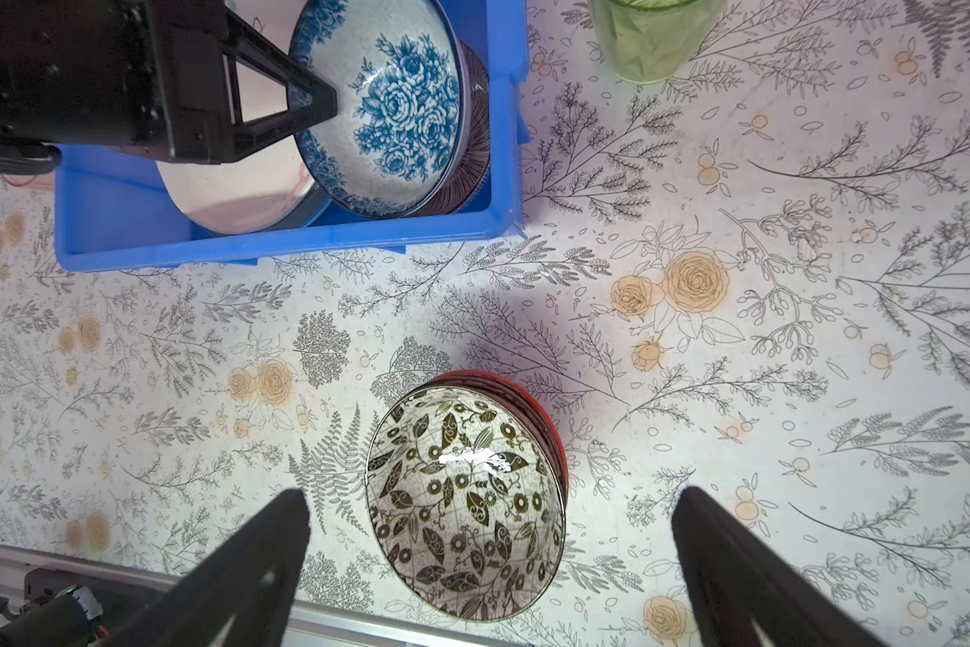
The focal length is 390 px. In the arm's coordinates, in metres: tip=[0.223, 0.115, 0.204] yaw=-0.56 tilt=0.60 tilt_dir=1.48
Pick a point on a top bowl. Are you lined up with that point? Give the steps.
Top bowl: pixel (376, 43)
Where the gripper would land if lowered vertically: (569, 383)
Gap right in the picture ≈ -0.103 m
Gap up in the picture ≈ 0.201 m
Picture right, in the arm's axes = (cos(yaw), sin(yaw)) = (cos(-0.56), sin(-0.56)) = (0.847, -0.531)
Picture up, in the arm's axes = (-sin(yaw), cos(yaw)) = (0.531, 0.847)
Move = gap right × picture right + gap up × picture up = -0.103 × (0.847, -0.531) + 0.201 × (0.531, 0.847) = (0.019, 0.225) m
New position = tip + move = (0.223, 0.115) + (0.019, 0.225) = (0.242, 0.340) m
Length of the move = √(0.019² + 0.225²) = 0.226 m
Lined up (within 0.02 m)? 0.226 ≥ 0.02, so no
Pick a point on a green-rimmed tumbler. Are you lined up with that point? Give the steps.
Green-rimmed tumbler: pixel (638, 23)
Where the gripper would land if lowered vertically: (569, 383)
Gap right in the picture ≈ 0.046 m
Gap up in the picture ≈ 0.183 m
Picture right, in the arm's axes = (cos(yaw), sin(yaw)) = (cos(-0.56), sin(-0.56)) = (0.847, -0.531)
Picture up, in the arm's axes = (-sin(yaw), cos(yaw)) = (0.531, 0.847)
Move = gap right × picture right + gap up × picture up = 0.046 × (0.847, -0.531) + 0.183 × (0.531, 0.847) = (0.136, 0.131) m
New position = tip + move = (0.223, 0.115) + (0.136, 0.131) = (0.359, 0.246) m
Length of the move = √(0.136² + 0.131²) = 0.189 m
Lined up (within 0.02 m)? 0.189 ≥ 0.02, so no
